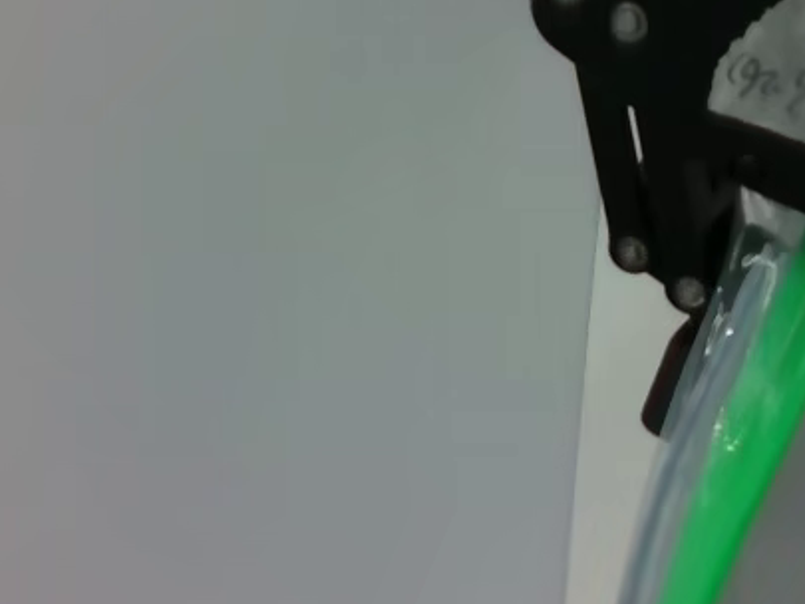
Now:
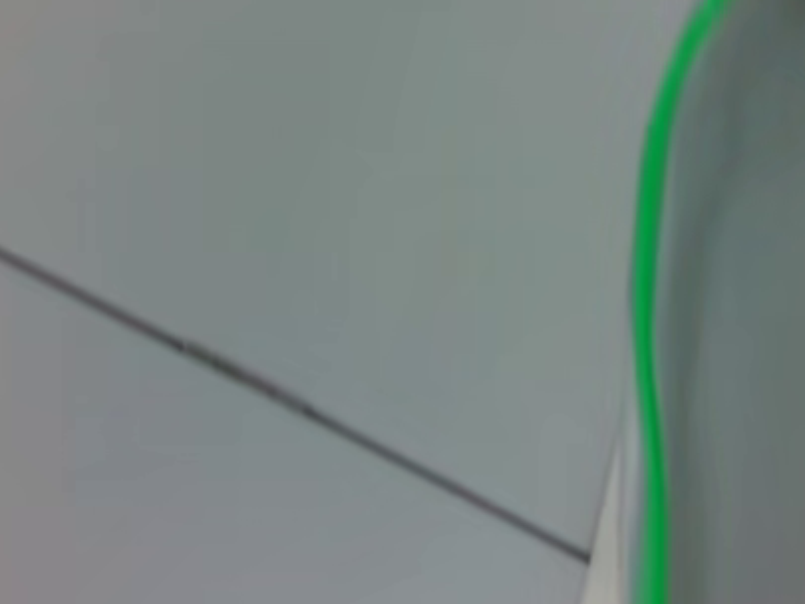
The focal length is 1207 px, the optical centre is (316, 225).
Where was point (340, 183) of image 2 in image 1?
[258, 484]
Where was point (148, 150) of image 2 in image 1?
[55, 478]
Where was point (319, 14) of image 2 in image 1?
[223, 309]
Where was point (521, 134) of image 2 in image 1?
[436, 405]
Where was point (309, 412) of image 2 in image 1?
out of view
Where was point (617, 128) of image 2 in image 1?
[528, 386]
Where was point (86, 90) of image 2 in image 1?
out of view
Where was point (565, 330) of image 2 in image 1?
out of view
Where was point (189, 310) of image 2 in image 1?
out of view
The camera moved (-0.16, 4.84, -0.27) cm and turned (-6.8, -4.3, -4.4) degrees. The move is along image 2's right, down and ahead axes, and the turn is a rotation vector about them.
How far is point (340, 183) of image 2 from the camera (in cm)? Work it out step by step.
Match in image 1: (258, 484)
Lens distortion: small
Without the rotation = (258, 484) rotated by (6.8, 4.3, 4.4) degrees = (335, 335)
Shift in y = 335 - 183 = 152 px
Pixels from centre = 335 - 225 = 110 px
Depth = (focal length * move down - pixels from centre * move ahead) / shift = (1207 * 4.84 - 110 * (-0.27)) / 152 = (5841.88 - (-29.7)) / 152 = 5871.58 / 152 = 38.6 cm
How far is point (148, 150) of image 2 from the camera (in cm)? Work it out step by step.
Match in image 1: (55, 478)
Lens distortion: small
Without the rotation = (55, 478) rotated by (6.8, 4.3, 4.4) degrees = (139, 313)
Shift in y = 313 - 150 = 163 px
Pixels from centre = 313 - 225 = 88 px
Depth = (focal length * move down - pixels from centre * move ahead) / shift = (1207 * 4.84 - 88 * (-0.27)) / 163 = (5841.88 - (-23.76)) / 163 = 5865.64 / 163 = 36.0 cm
